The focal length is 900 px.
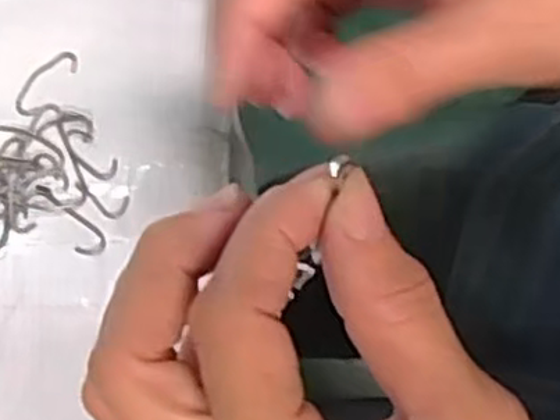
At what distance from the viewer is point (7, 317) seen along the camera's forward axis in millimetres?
341

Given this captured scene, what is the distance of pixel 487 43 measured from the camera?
8.83 inches

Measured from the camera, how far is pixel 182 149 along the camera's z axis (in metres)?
0.363

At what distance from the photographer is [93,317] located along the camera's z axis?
1.128 ft

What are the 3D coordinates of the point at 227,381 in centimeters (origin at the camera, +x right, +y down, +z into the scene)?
(-1.0, 3.2, 16.7)

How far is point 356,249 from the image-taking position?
18.5 centimetres

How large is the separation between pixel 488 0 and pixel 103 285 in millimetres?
189

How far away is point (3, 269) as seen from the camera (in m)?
0.344

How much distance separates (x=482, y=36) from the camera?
22.3cm

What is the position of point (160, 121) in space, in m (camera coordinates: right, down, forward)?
(-0.049, -0.036, 0.365)

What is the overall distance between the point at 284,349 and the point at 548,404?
241 mm

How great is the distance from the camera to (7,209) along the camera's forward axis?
0.350m

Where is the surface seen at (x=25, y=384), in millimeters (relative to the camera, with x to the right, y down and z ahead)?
(-97, 66, 336)

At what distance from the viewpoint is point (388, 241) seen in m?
0.187
